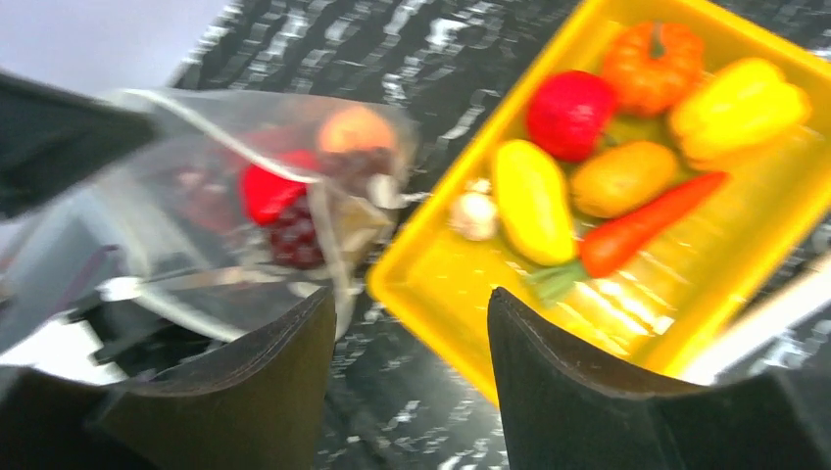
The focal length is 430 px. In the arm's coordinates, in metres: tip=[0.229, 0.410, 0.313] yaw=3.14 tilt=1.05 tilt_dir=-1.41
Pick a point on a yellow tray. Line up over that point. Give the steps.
Yellow tray: at (650, 312)
Spot straight below the gripper: (485, 300)
Error right in the picture ≈ 0.150 m
Error up in the picture ≈ -0.015 m
Picture right, in the arm's axes = (cos(yaw), sin(yaw)) = (cos(3.14), sin(3.14)) = (-1.000, 0.002)
Picture up, in the arm's axes = (-sin(yaw), cos(yaw)) = (-0.002, -1.000)
Move = error right × picture right + error up × picture up = 0.150 × (-1.000, 0.002) + (-0.015) × (-0.002, -1.000) = (-0.150, 0.015) m
Goal = tip + move = (0.229, 0.410) + (-0.150, 0.015) = (0.079, 0.425) m
Length of the move = √((-0.150)² + 0.015²) = 0.151 m
Lined up before the move (within 0.02 m)? 0.151 ≥ 0.02, so no
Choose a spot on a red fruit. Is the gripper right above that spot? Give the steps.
Red fruit: at (572, 107)
Spot straight below the gripper: (485, 300)
Error right in the picture ≈ 0.087 m
Error up in the picture ≈ 0.157 m
Picture right, in the arm's axes = (cos(yaw), sin(yaw)) = (cos(3.14), sin(3.14)) = (-1.000, 0.002)
Picture up, in the arm's axes = (-sin(yaw), cos(yaw)) = (-0.002, -1.000)
Move = error right × picture right + error up × picture up = 0.087 × (-1.000, 0.002) + 0.157 × (-0.002, -1.000) = (-0.087, -0.157) m
Goal = tip + move = (0.229, 0.410) + (-0.087, -0.157) = (0.142, 0.253) m
Length of the move = √((-0.087)² + (-0.157)²) = 0.179 m
Lined up (within 0.02 m)? 0.179 ≥ 0.02, so no
